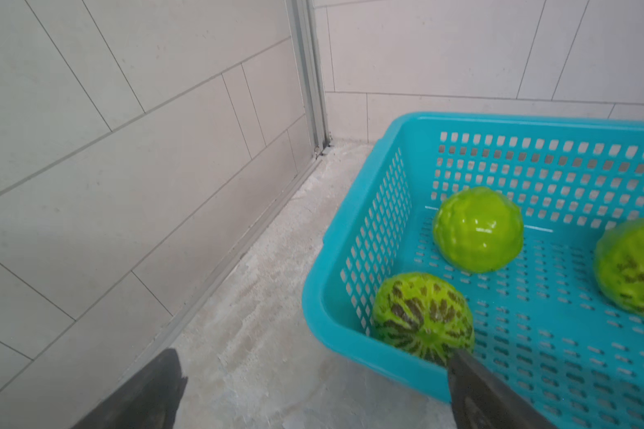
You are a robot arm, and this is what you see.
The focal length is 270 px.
What is the separation between the fingertips and the blue basket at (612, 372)? Use m. A rough figure will do.
0.24
